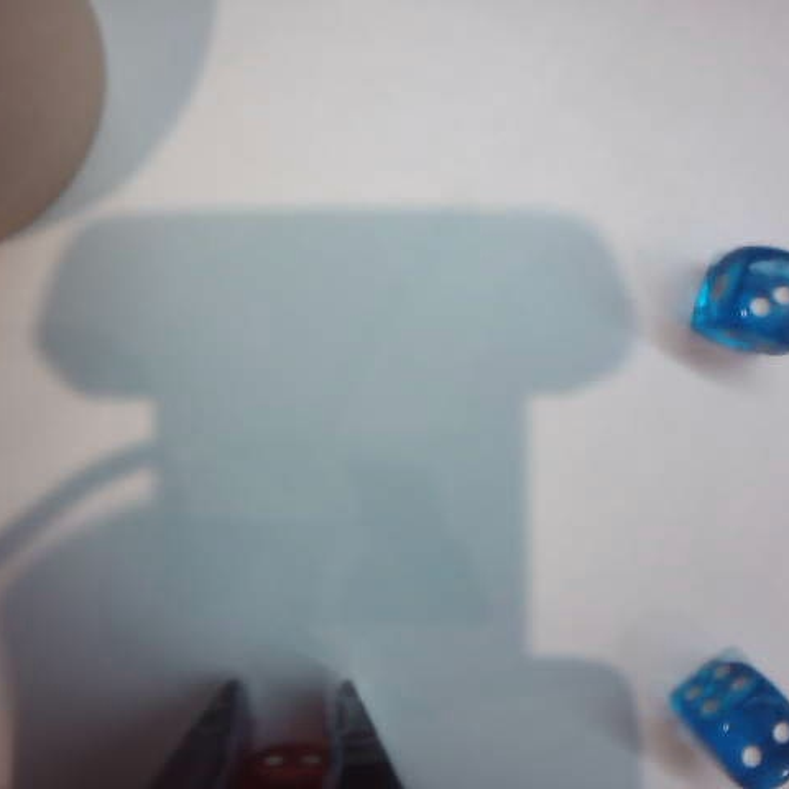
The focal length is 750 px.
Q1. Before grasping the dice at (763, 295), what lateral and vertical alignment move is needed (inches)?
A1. Right by 2.4 inches; up by 1.6 inches.

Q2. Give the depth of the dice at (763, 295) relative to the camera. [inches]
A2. 3.9 inches.

